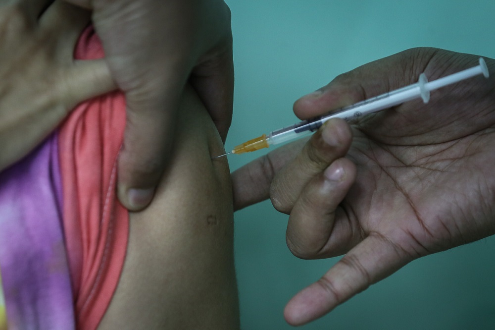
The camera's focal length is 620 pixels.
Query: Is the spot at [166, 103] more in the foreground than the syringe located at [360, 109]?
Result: yes
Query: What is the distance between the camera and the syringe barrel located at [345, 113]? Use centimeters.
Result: 29.9 cm
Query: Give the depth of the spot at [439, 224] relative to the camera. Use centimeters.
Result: 29.6 cm
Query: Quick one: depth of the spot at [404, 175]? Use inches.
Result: 12.7 in
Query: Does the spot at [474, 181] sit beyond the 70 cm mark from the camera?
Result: no
